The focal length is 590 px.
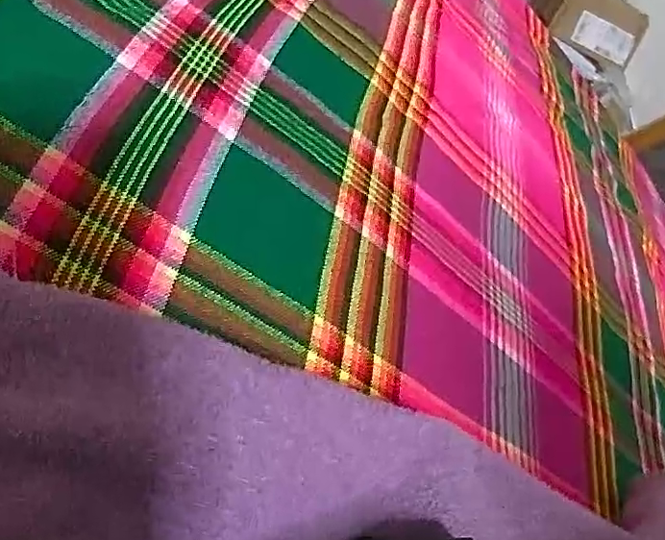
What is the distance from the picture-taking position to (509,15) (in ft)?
1.447

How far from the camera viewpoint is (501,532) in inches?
4.81

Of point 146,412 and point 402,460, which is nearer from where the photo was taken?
point 146,412

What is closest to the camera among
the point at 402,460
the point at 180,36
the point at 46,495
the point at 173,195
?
the point at 46,495

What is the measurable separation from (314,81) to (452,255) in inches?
3.05

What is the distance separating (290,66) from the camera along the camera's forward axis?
190 millimetres

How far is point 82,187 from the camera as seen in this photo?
118mm

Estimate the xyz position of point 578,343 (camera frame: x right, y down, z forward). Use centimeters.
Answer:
(11.4, 3.2, 25.7)

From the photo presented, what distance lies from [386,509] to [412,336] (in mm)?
71

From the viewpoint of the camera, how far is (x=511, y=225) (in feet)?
0.835

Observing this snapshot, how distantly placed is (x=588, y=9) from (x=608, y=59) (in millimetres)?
117

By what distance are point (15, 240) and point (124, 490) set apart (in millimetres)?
54

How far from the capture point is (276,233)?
152mm

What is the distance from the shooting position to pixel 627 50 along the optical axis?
1.091 m

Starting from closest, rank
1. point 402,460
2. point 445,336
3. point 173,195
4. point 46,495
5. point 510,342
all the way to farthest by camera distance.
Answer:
1. point 46,495
2. point 402,460
3. point 173,195
4. point 445,336
5. point 510,342

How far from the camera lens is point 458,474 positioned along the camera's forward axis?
4.66 inches

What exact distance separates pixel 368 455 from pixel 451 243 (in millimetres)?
118

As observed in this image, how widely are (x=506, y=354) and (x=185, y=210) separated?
0.127m

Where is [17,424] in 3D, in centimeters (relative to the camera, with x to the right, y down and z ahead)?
(-4.6, 1.9, 7.4)

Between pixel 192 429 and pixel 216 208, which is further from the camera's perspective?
pixel 216 208

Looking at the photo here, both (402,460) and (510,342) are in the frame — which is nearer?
(402,460)

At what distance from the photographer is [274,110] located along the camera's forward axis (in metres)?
0.173

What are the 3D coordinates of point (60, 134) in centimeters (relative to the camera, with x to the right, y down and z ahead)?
(-6.0, -3.2, 11.9)
